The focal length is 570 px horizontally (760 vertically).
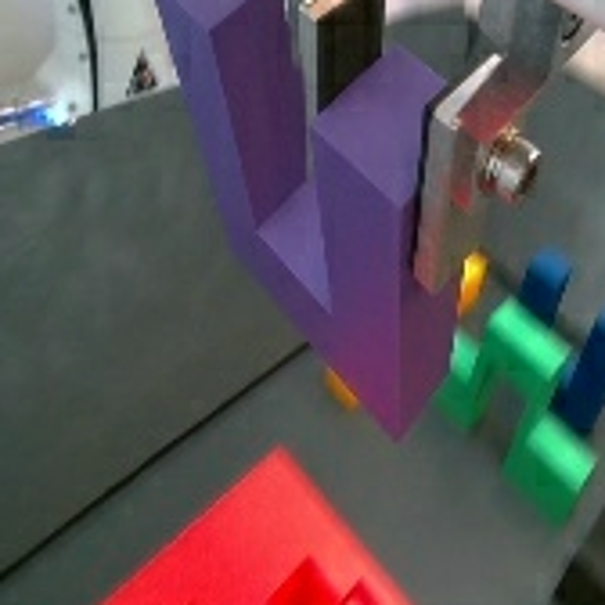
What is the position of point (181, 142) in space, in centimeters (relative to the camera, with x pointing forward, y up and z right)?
(49.2, 10.2, -10.1)

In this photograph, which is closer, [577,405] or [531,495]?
[531,495]

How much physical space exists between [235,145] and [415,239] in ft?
0.240

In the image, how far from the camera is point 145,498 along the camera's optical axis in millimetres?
447

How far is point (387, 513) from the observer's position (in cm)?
45.3

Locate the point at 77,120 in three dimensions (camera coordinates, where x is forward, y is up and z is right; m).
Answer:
(0.445, 0.104, -0.170)

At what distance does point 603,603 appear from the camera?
379 mm

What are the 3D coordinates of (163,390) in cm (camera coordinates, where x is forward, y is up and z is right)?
(47.0, -5.4, -11.2)

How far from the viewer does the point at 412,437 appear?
0.500m

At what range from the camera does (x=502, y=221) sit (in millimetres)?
661

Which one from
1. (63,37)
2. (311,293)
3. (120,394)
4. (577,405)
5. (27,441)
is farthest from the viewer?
(63,37)

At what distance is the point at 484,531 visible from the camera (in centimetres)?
44.9

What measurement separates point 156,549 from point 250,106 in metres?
0.316

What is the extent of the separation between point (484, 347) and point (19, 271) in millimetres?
357

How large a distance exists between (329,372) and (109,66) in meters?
0.320

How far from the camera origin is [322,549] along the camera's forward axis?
0.370 metres

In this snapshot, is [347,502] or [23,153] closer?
[23,153]

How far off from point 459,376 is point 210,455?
221 millimetres

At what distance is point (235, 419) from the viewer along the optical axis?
499 millimetres

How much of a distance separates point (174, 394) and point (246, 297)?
9.2 cm

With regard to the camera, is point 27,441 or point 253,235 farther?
point 27,441

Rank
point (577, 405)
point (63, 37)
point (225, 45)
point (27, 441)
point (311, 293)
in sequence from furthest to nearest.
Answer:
1. point (63, 37)
2. point (577, 405)
3. point (27, 441)
4. point (311, 293)
5. point (225, 45)

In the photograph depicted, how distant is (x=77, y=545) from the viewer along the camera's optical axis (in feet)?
1.380
